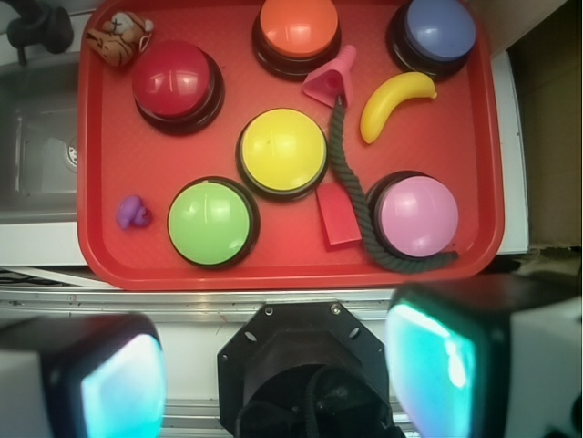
Give the pixel coordinates of the small purple toy.
(134,212)
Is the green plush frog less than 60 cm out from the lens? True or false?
not in frame
Point to a red tray, then give the depth in centimetres.
(101,182), 28.8 cm
At which pixel can you see a periwinkle button, and how far away, in centimetres?
(441,29), 26.1 cm
Q: distance between the spot at (337,156) and the green button located at (213,222)? (in centimetres)
12.7 cm
